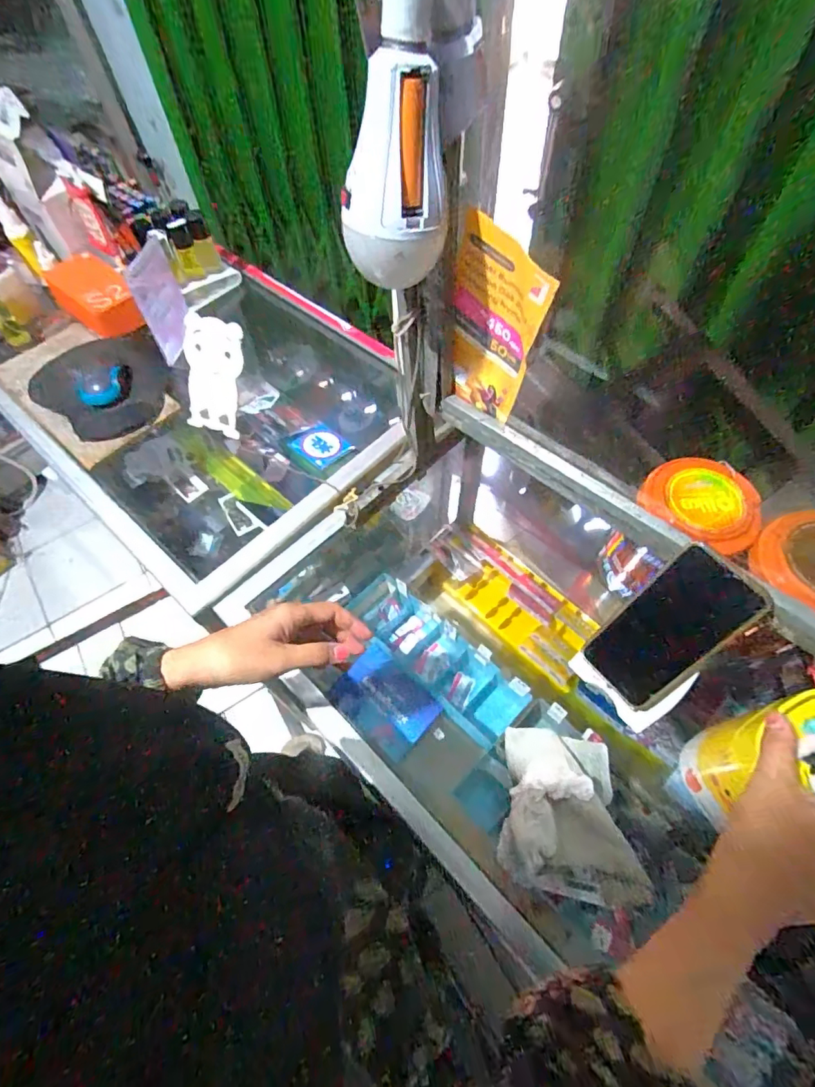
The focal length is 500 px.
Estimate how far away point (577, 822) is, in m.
0.429
